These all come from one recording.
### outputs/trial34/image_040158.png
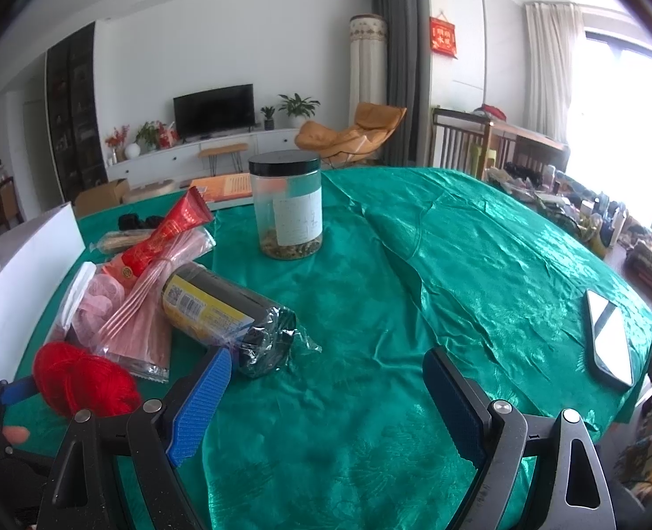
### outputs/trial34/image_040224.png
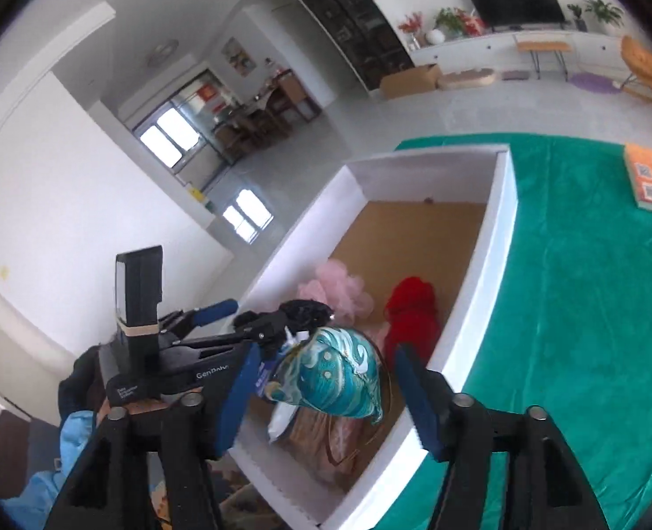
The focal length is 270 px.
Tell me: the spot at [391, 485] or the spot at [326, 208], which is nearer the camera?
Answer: It looks like the spot at [391, 485] is nearer.
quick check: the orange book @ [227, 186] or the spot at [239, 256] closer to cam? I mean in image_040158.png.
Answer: The spot at [239, 256] is closest.
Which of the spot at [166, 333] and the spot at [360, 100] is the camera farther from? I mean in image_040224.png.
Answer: That would be the spot at [360, 100].
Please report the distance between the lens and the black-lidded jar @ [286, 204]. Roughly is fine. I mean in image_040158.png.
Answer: The black-lidded jar @ [286, 204] sits about 29cm away.
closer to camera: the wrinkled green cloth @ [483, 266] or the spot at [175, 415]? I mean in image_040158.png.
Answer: The spot at [175, 415], I think.
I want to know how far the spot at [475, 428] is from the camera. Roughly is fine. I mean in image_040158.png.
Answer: The depth is 6cm.
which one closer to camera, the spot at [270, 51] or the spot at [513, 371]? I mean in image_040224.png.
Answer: Looks like the spot at [513, 371].
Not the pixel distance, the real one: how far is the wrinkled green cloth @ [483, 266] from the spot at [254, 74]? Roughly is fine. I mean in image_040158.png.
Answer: That's roughly 300cm.
